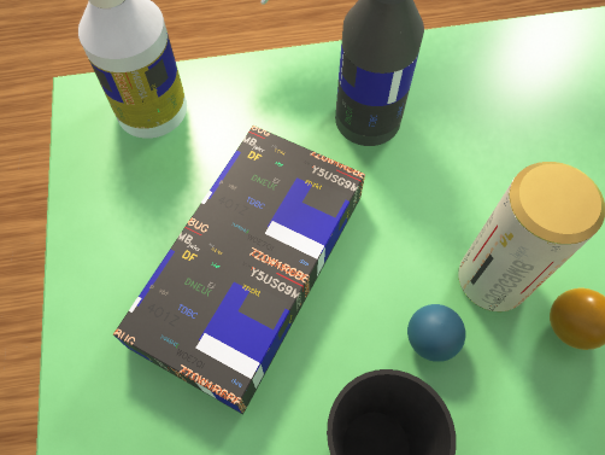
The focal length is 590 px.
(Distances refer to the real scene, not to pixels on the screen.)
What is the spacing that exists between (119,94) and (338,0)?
1.22 m

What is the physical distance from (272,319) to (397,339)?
9.9 centimetres

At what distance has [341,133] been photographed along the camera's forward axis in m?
0.52

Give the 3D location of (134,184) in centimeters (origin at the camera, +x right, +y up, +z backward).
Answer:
(-14.3, 3.7, -49.9)

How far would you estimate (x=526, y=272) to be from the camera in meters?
0.38

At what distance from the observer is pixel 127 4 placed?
411 mm

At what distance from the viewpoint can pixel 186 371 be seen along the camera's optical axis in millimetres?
392

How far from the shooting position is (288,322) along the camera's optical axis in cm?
42.8

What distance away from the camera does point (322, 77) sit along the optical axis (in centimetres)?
54.6

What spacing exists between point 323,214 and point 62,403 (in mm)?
233

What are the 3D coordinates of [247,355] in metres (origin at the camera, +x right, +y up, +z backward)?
(-0.037, -0.085, -0.397)

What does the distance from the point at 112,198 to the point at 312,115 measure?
188mm

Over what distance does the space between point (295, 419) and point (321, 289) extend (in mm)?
98

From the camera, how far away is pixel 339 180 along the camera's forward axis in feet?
1.49

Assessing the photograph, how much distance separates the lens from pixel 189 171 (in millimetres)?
504

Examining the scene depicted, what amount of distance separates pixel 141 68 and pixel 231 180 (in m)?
0.11

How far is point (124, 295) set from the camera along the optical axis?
0.46m

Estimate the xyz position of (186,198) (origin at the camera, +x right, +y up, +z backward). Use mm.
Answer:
(-97, 24, -493)
